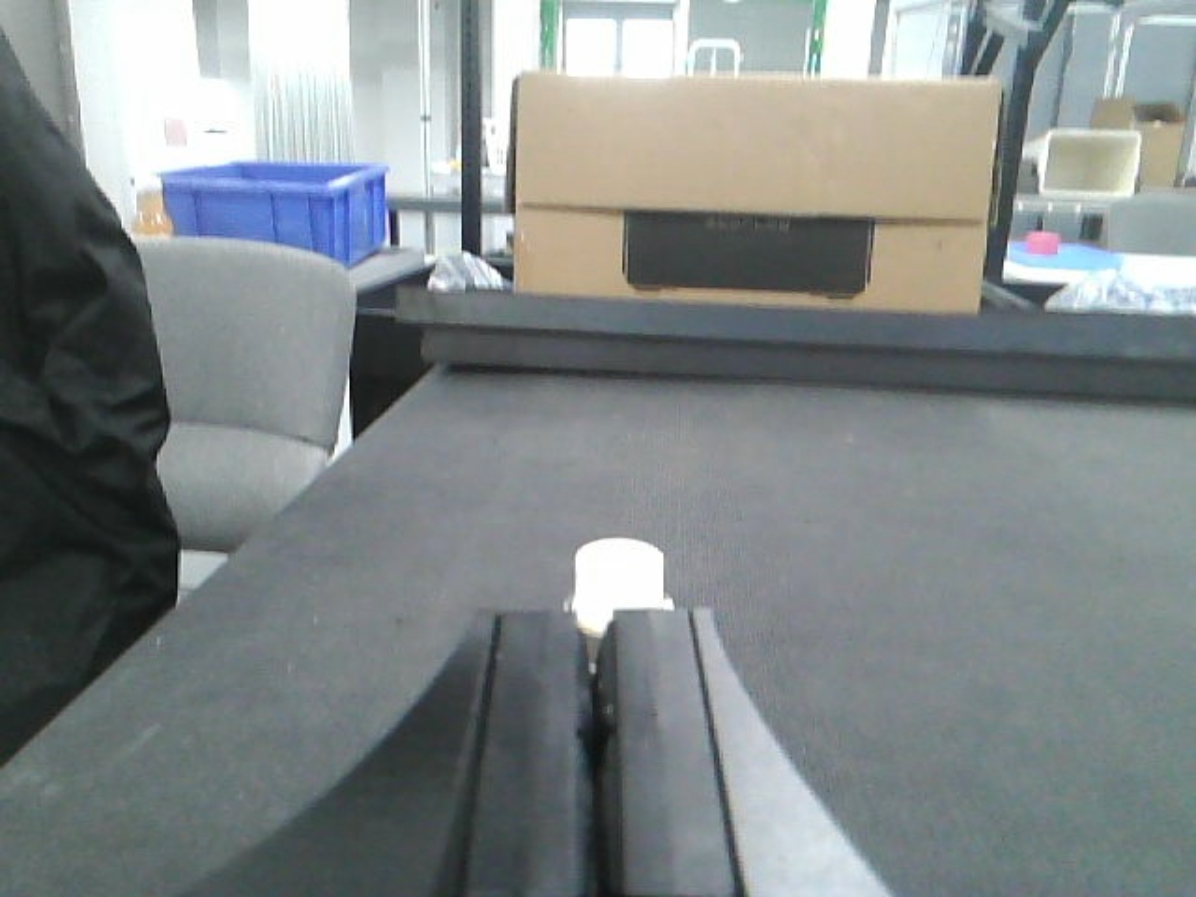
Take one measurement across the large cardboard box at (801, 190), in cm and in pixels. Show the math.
Real size ≈ 53.1 cm
Edges: (518, 179), (990, 198)
Size in the image = √((990 - 518)² + (198 - 179)²) = 472 px
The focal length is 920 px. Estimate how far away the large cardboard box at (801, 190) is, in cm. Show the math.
Depth = focal length · real size / size in the image = 920 · 53.1 / 472 = 103.5 cm
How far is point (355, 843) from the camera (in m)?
0.07
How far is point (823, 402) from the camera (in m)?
0.87
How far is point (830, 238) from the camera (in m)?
1.06
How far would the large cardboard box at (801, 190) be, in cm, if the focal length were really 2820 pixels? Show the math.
Depth = focal length · real size / size in the image = 2820 · 53.1 / 472 = 317.2 cm
